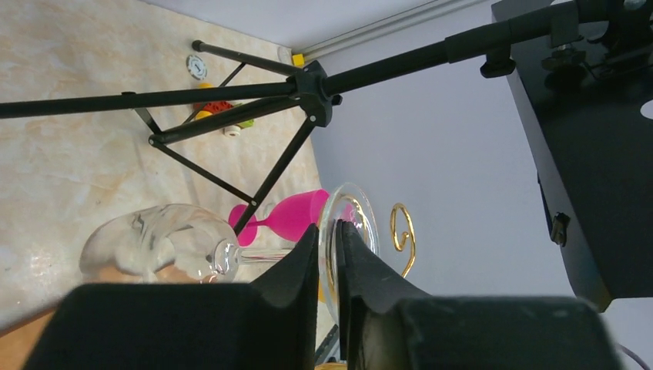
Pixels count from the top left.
- What's the camera depth reading for the spot at (262, 303)? Use meters. Round it.
= 0.03
- Straight-line distance, the spot at (376, 274) to the spot at (69, 26)? Use meters. Round it.
= 0.48
- I want to know how far the spot at (595, 101) is from the camera. Use meters. Round it.
= 0.22
- How far from the camera would you say the spot at (527, 60) is? Use meters. Round it.
= 0.28
- the depth at the spot at (69, 26)? Use meters. Round it.
= 0.38
